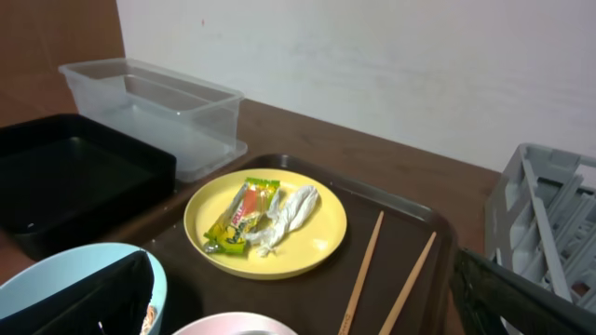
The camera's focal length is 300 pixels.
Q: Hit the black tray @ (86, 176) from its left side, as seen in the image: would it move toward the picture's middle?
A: Yes.
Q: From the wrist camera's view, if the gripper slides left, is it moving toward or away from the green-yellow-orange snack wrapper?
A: Toward.
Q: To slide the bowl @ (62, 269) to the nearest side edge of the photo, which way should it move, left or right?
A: Left.
